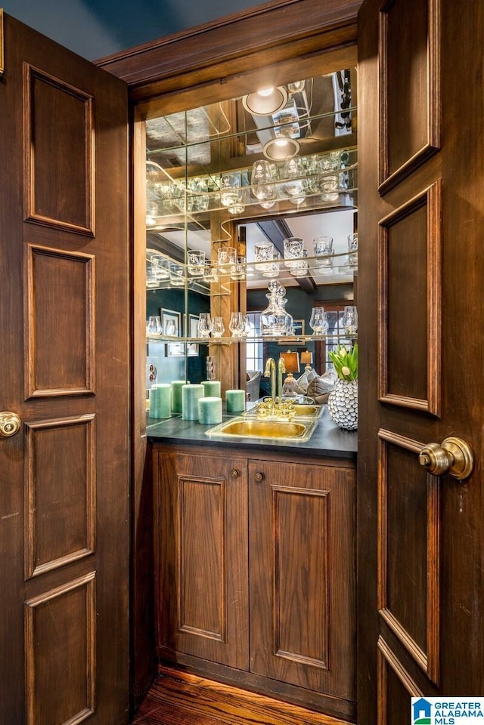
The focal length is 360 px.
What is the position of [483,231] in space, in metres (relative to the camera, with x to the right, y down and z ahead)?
(0.40, -0.22, 0.60)

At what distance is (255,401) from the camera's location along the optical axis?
8.33 ft

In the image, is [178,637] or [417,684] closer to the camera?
[417,684]

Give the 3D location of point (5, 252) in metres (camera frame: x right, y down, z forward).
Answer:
(-0.64, -0.30, 0.98)

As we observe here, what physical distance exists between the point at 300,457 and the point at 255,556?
44cm

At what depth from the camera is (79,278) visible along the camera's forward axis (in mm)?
1148

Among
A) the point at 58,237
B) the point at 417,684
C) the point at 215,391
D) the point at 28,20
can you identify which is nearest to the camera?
the point at 417,684

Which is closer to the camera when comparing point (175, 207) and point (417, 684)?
point (417, 684)

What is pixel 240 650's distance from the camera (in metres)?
1.44

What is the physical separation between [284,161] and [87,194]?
1262 millimetres

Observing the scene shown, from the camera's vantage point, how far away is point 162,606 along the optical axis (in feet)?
5.11

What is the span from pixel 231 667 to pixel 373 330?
145cm

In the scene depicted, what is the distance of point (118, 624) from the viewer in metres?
1.27

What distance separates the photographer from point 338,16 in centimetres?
104

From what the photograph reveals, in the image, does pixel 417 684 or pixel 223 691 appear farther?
pixel 223 691

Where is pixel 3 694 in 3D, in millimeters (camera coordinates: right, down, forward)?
(-640, 892, 971)

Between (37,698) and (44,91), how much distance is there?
175 cm

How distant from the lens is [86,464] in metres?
1.18

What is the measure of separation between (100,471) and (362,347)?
0.93m

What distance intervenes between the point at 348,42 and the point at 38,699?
2.14m

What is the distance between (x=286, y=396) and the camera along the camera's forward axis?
2.30m

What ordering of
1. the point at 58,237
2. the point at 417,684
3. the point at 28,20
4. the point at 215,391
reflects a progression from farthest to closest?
the point at 215,391 > the point at 28,20 > the point at 58,237 > the point at 417,684

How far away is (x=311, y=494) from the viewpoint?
133 centimetres
